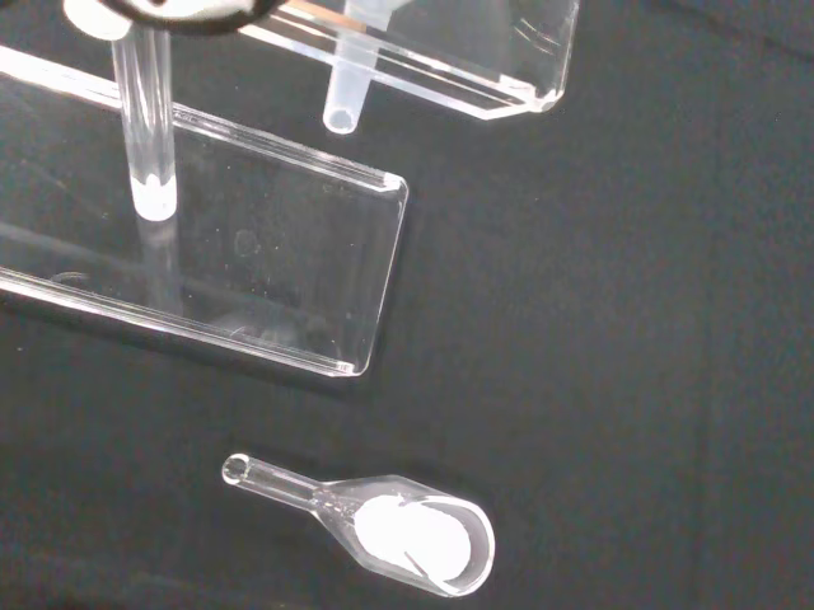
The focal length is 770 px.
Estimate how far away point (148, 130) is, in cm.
25.0
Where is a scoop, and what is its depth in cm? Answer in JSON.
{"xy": [411, 533], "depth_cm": 30.2}
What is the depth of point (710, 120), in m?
0.423
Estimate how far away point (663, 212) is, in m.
0.394
